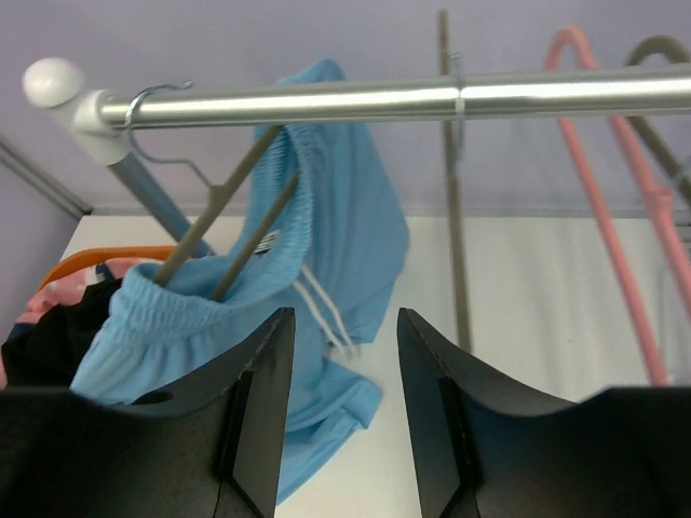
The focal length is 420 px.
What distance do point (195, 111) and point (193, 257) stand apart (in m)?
0.17

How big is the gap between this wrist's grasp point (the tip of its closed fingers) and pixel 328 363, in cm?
51.0

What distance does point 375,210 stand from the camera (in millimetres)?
519

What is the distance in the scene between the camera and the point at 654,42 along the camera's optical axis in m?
0.44

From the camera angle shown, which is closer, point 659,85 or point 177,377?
point 659,85

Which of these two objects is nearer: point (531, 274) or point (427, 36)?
point (427, 36)

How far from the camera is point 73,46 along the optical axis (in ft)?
1.80

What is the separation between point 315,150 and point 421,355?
0.28 metres

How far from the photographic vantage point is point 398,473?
0.55 meters

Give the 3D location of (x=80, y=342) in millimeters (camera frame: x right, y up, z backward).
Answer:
(-320, -94, -498)

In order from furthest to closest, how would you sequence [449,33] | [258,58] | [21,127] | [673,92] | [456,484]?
[21,127] > [258,58] > [449,33] > [673,92] > [456,484]

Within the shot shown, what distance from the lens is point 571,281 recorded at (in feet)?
2.09

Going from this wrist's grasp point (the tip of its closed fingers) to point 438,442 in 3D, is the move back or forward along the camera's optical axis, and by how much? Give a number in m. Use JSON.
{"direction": "back", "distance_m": 0.064}

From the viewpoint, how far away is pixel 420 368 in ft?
0.35

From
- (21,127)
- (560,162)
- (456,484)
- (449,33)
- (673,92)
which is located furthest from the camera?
(21,127)

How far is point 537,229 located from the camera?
689 mm

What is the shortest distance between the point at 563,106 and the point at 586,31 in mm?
360

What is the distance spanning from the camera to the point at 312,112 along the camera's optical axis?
0.680 ft

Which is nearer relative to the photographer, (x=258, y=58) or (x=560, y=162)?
(x=258, y=58)

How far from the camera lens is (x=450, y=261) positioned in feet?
2.26

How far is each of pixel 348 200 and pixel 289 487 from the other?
1.294ft

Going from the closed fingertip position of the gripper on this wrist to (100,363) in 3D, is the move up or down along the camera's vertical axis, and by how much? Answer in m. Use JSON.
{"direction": "down", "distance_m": 0.042}

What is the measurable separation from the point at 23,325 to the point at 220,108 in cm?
53.4

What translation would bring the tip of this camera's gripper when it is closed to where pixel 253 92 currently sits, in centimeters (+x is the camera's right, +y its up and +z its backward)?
(-4.8, 10.7, -6.5)

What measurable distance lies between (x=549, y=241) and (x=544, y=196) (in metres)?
0.07

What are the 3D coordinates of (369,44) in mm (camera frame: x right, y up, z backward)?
(23, 256, -492)

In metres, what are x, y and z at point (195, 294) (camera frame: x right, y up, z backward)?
(-0.123, -0.024, -0.336)
